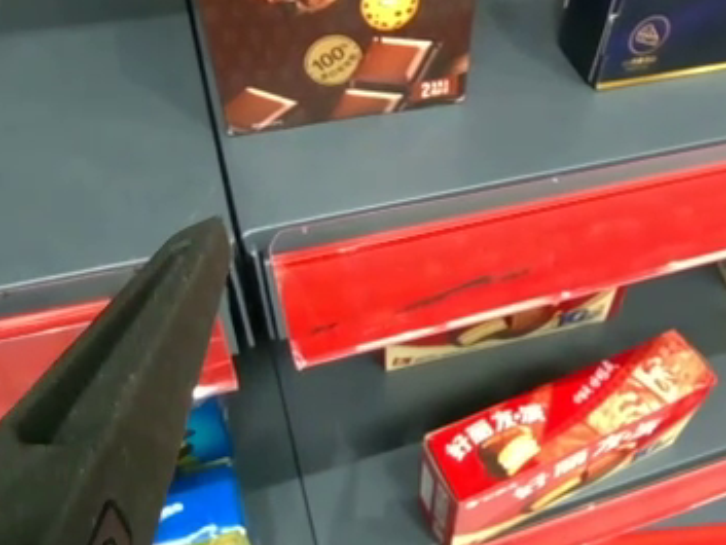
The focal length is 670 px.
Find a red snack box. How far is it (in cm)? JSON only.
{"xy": [513, 457], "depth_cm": 46.3}
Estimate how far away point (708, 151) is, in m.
0.229
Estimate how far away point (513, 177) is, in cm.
21.2
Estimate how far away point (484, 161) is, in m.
0.216
